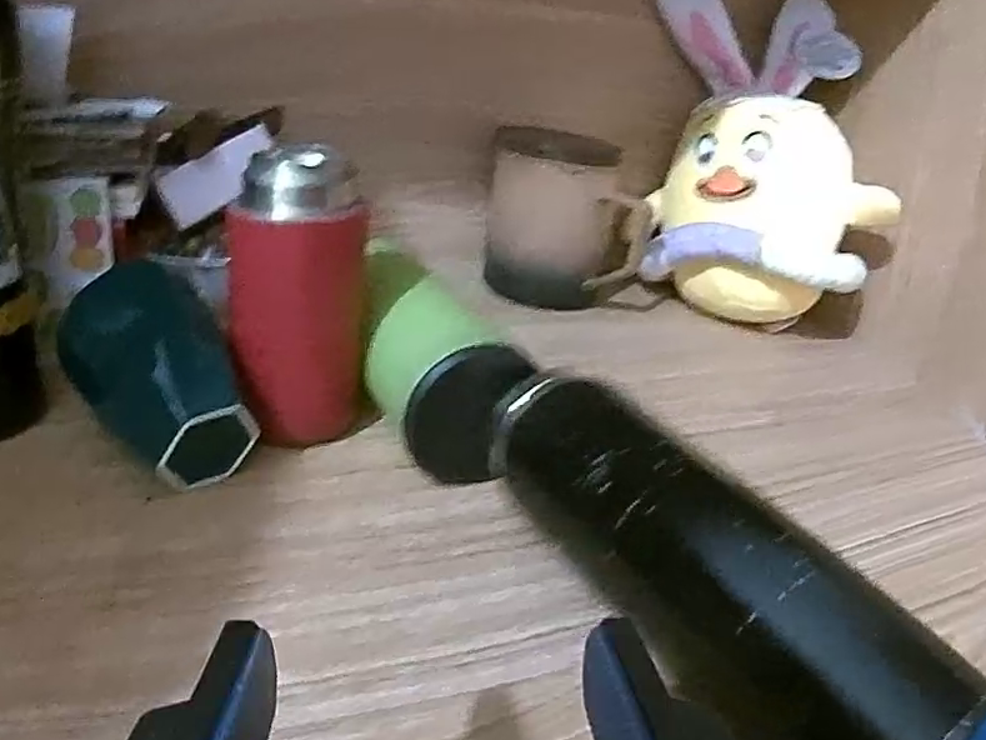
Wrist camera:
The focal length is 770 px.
Counting objects from the left edge of the photo, would the plush chick at 761,214 be counted before the red flask at 295,301? -> No.
For which would a laser rangefinder at the camera measure a shorter light flight time: the black cup at 724,564 or the red flask at 295,301? -> The black cup.
Suppose this picture is shown in a mirrored, selfie-style preview. Does the red flask at 295,301 appear on the right or left side of the plush chick at 761,214? -> Right.
Starting at the camera, which would the arm touch after the longer straight move, the plush chick at 761,214 or the black cup at 724,564? -> The plush chick.
If the image were cropped to keep only x < width / 2, would the black cup at 724,564 be cut out? -> Yes.
Suppose a laser rangefinder on the camera measures both. Which reflection returns later, the plush chick at 761,214 or the red flask at 295,301? -> The plush chick.
